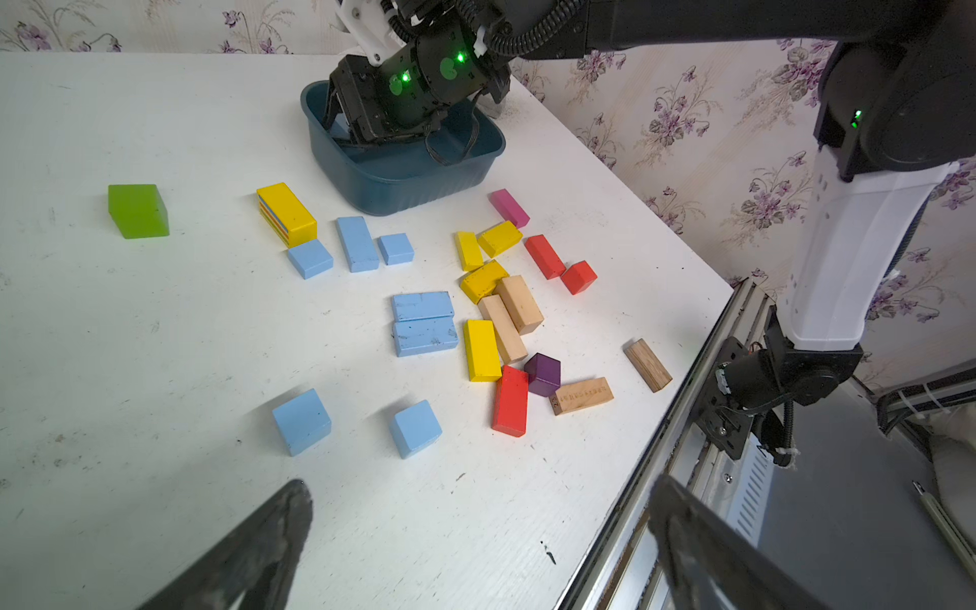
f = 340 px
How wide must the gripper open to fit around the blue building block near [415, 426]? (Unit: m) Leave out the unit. 0.036
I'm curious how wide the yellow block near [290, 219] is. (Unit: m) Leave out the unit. 0.034
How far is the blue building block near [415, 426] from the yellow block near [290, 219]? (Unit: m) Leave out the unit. 0.220
